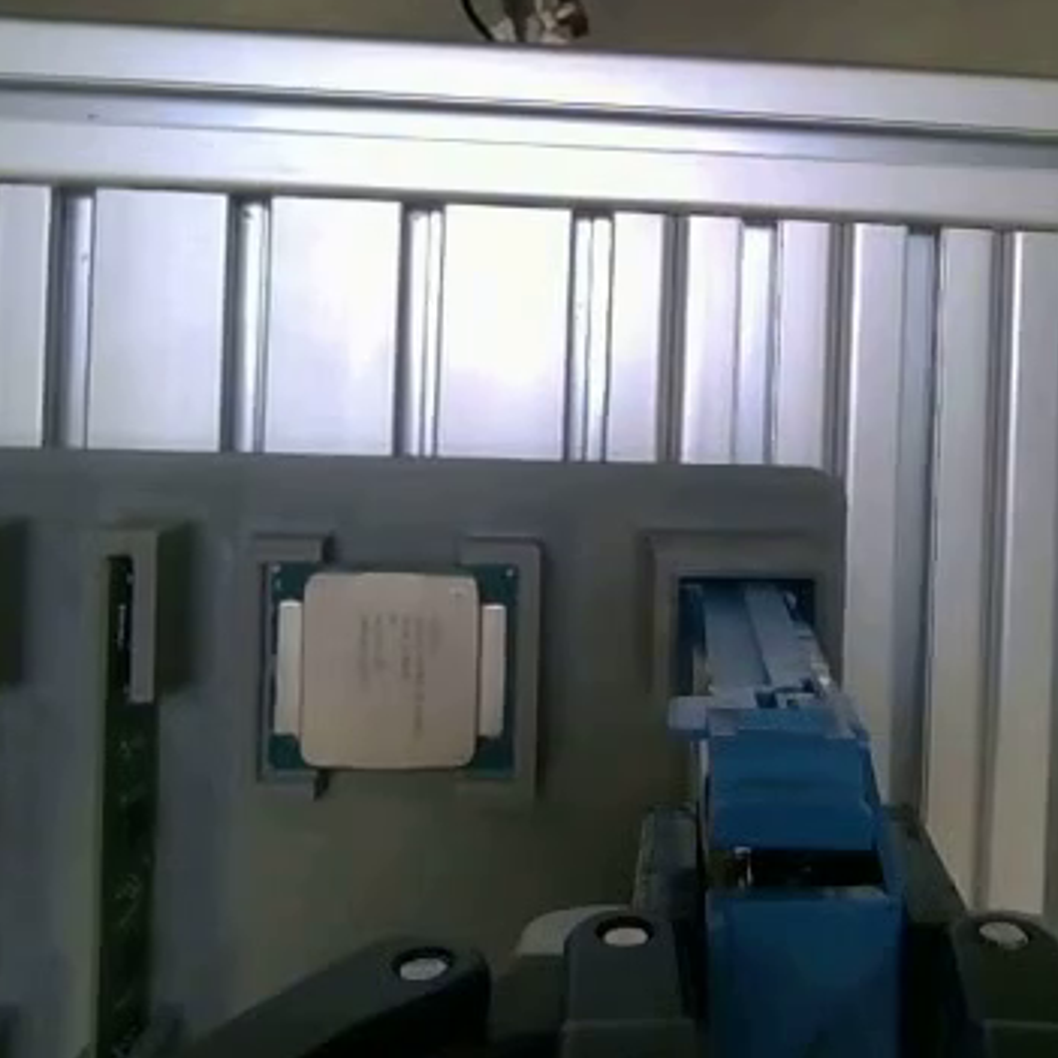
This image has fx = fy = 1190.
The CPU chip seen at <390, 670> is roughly 4 centimeters across.
